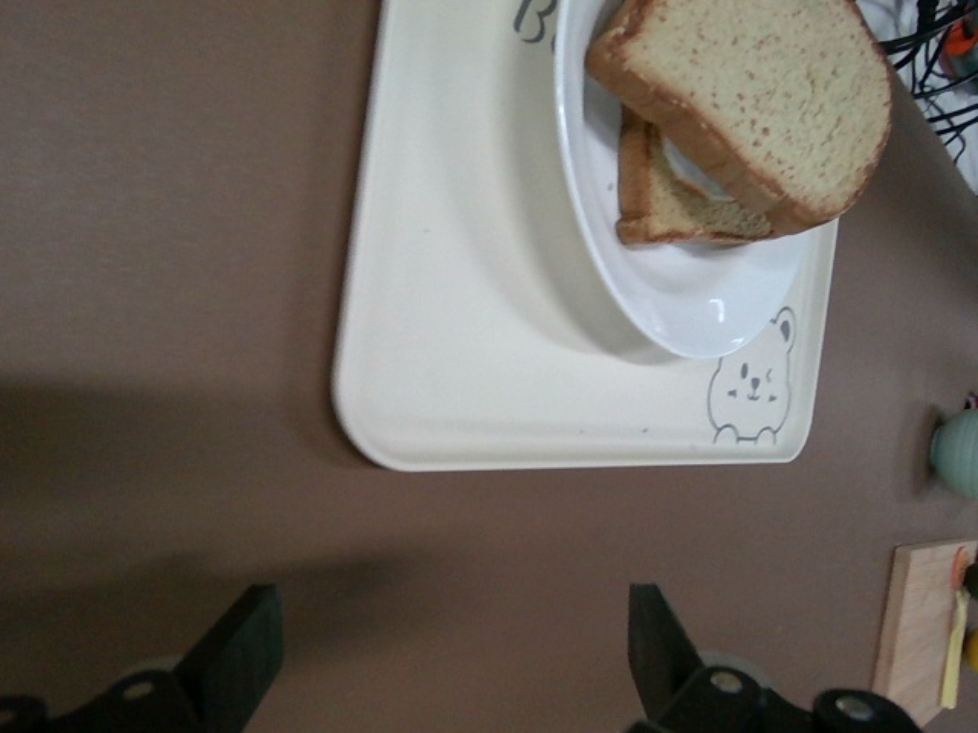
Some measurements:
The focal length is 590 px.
Input: Do you have the tray in sight? Return a boolean.
Output: true
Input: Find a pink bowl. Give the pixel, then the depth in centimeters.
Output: not in this picture
